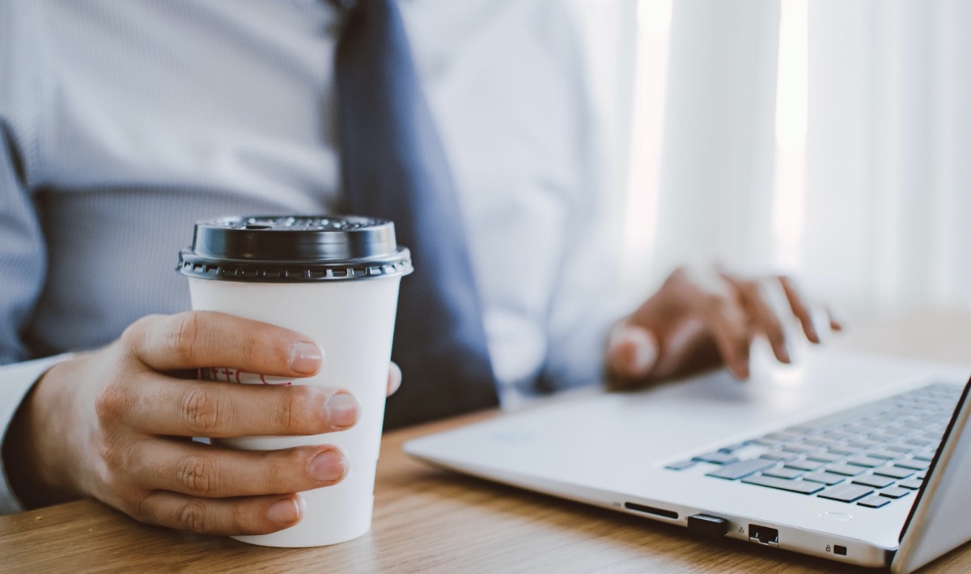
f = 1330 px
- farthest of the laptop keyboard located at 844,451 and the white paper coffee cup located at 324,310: the laptop keyboard
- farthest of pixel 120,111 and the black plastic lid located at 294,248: pixel 120,111
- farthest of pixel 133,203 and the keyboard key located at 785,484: pixel 133,203
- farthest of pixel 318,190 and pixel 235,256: pixel 318,190
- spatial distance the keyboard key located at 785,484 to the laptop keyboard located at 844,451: 6.5 cm
